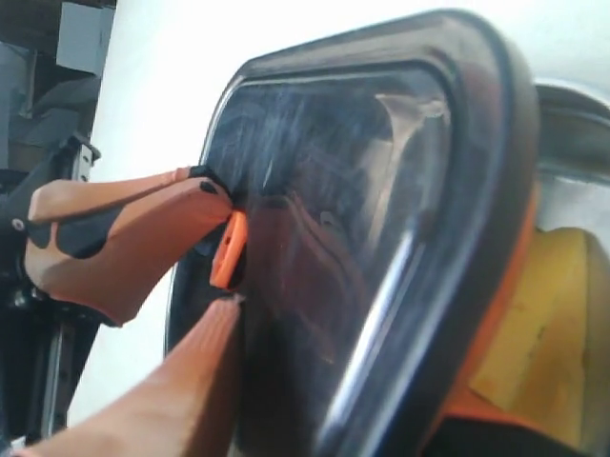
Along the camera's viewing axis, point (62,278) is 162 mm out.
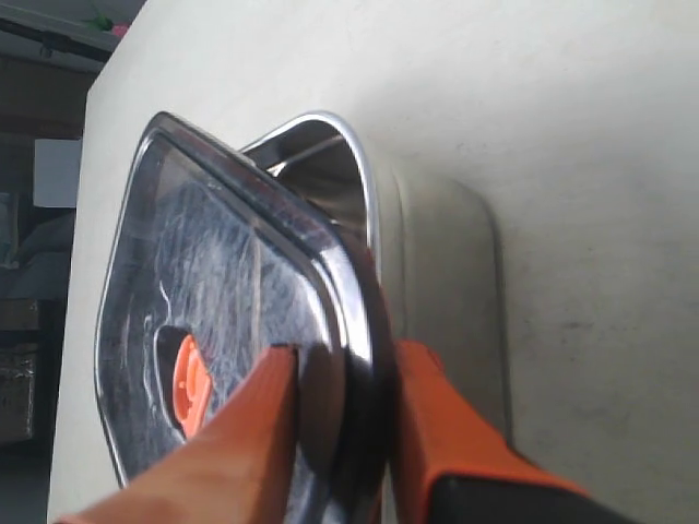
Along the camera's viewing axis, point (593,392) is 147 mm out.
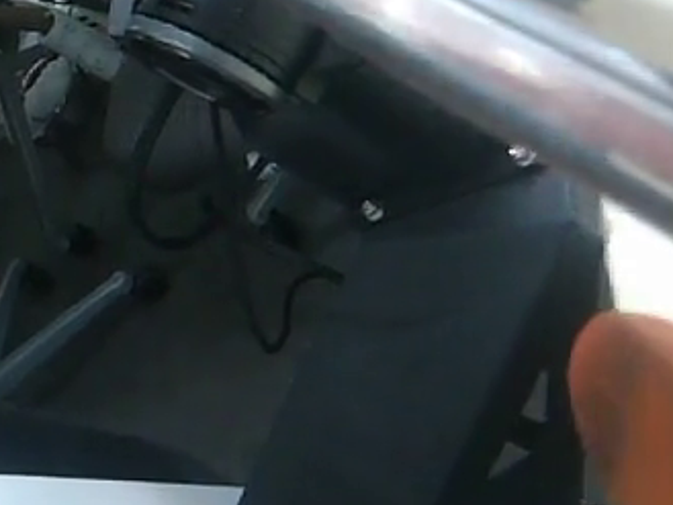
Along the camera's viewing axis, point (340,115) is 362 mm out.
